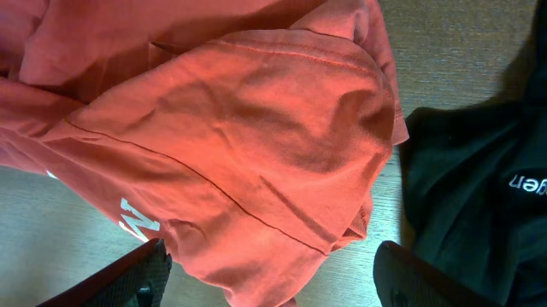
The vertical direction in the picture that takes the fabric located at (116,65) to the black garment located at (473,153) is down.
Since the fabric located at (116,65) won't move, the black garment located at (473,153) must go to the left in the image to meet it.
